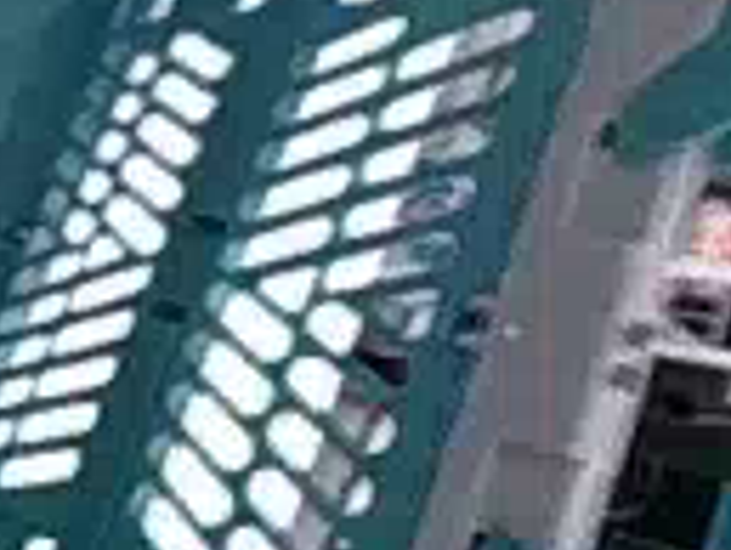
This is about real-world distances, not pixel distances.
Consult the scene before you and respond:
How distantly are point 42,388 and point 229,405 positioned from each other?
82 mm

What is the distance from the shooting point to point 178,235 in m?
0.331

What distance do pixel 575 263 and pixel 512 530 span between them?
5.2cm

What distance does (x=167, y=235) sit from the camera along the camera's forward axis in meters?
0.335

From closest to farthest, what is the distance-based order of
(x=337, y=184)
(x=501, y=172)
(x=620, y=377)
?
(x=620, y=377) → (x=501, y=172) → (x=337, y=184)

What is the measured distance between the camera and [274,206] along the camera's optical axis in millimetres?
318

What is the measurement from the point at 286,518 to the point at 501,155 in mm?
90

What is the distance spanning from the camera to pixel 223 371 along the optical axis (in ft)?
1.544

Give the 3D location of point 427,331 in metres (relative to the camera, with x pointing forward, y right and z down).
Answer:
(0.263, 0.012, 0.012)

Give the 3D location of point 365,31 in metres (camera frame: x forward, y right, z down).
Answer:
(0.314, -0.001, -0.062)

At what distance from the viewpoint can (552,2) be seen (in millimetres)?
272

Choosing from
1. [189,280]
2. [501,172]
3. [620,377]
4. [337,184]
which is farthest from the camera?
[189,280]

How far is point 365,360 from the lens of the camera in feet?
0.902

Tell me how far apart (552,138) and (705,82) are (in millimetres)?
31

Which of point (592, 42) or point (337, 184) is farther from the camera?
point (337, 184)

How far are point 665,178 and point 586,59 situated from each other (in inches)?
1.28

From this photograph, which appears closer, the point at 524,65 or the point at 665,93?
the point at 665,93

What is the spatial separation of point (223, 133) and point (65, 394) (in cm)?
8.6

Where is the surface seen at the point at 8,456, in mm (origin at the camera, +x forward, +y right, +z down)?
(348, -104, 53)

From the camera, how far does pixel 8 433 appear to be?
353 millimetres

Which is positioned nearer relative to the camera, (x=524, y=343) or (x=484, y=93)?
(x=524, y=343)

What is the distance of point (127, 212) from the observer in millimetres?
352

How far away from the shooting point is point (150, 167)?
0.354 metres
